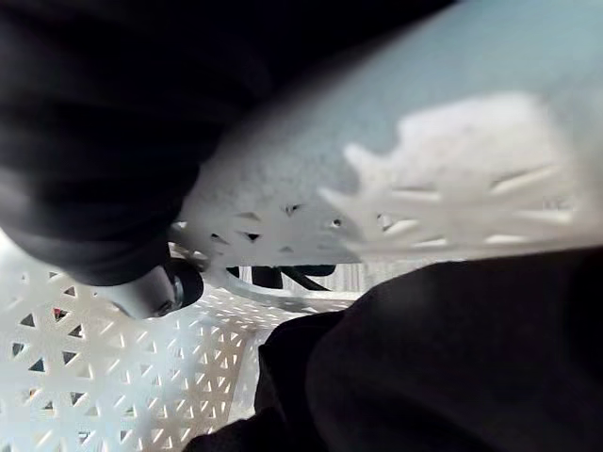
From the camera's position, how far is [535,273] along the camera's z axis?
0.06 metres

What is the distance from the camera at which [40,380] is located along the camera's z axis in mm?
113

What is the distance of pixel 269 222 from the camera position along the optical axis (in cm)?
7.3

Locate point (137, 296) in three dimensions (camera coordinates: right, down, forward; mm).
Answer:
(-42, 16, 76)

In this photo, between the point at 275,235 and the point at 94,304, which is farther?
the point at 94,304

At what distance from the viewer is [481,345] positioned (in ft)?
0.20

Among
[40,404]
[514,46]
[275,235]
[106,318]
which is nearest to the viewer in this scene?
[514,46]

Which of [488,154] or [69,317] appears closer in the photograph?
[488,154]

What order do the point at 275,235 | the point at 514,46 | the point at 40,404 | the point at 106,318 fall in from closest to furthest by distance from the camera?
the point at 514,46
the point at 275,235
the point at 40,404
the point at 106,318

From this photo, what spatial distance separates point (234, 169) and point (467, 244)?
0.05 metres

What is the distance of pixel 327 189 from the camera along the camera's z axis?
5.9 centimetres

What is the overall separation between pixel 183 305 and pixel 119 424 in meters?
0.10

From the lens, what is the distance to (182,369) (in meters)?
0.19

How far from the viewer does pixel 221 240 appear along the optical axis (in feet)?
0.28

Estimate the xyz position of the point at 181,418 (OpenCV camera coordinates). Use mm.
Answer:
(-73, 118, 184)

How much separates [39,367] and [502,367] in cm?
15.7

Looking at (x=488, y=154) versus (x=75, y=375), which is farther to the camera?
(x=75, y=375)

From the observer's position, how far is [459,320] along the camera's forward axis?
2.59 inches

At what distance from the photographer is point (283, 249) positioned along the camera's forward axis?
82 millimetres

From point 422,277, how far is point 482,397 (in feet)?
0.10

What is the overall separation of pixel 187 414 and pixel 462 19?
23.2cm

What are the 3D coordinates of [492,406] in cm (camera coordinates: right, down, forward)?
(4.0, 3.4, 5.6)
